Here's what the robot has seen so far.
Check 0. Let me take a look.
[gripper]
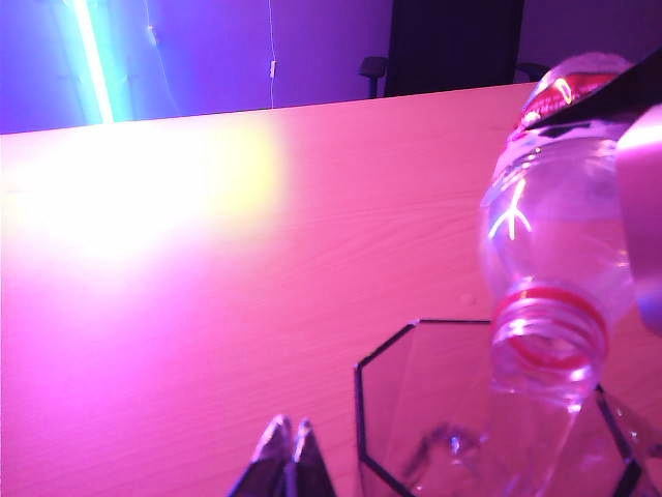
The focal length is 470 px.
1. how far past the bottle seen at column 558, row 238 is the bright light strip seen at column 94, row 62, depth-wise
142.8 centimetres.
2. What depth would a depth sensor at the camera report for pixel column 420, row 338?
17.2 centimetres.
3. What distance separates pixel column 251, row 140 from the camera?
60.5 centimetres.
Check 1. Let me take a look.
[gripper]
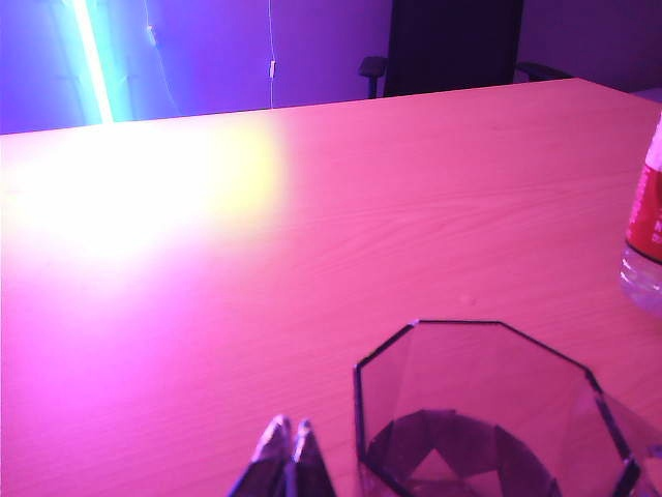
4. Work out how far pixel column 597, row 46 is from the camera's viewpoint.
230.2 centimetres.
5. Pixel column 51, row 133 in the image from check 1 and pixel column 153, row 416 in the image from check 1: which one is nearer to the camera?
Pixel column 153, row 416 in the image from check 1.
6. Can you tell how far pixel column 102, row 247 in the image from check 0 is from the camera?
39.0 centimetres.
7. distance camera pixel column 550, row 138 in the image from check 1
62.9 centimetres.
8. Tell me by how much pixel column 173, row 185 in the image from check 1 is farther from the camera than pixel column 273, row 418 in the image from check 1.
23.4 centimetres.
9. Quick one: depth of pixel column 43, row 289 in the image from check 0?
34.4 centimetres.
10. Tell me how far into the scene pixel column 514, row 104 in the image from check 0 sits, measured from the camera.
76.6 centimetres.
